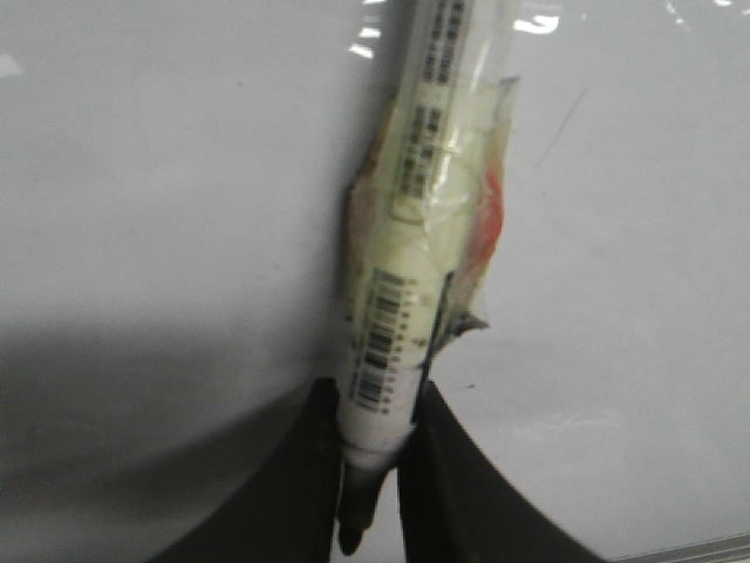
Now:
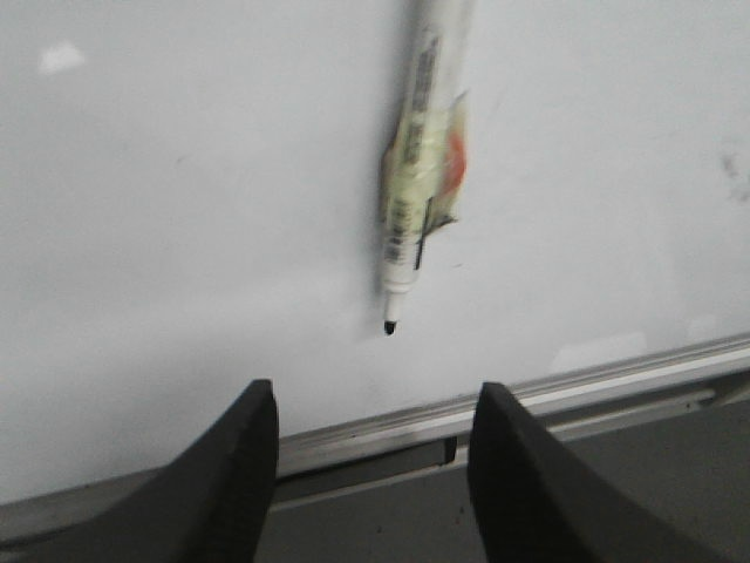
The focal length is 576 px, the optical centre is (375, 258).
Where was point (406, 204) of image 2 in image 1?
[400, 282]
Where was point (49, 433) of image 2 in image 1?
out of view
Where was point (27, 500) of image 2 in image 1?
out of view
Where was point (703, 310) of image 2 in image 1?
out of view
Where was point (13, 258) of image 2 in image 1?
out of view
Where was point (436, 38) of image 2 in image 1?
out of view
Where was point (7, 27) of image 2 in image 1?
out of view
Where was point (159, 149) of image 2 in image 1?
out of view
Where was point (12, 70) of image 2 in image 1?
out of view
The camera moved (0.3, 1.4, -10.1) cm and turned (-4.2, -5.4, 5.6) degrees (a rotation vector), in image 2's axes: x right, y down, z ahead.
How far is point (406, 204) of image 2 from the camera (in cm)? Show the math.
Match in image 1: (400, 282)
Lens distortion: small
With the camera's turn undone = (400, 282) rotated by (4.2, 5.4, -5.6) degrees = (455, 235)
Parallax in x = 455 - 406 = 49 px
Pixels from centre = 455 - 375 = 80 px
Depth = (focal length * move right - pixels from centre * move ahead) / parallax = (576 * 0.3 - 80 * (-10.1)) / 49 = (172.8 - (-808)) / 49 = 980.8 / 49 = 20.0 cm
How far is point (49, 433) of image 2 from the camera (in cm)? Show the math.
Match in image 1: out of view, so can't triangulate
Depth by eye ~ 25.0 cm
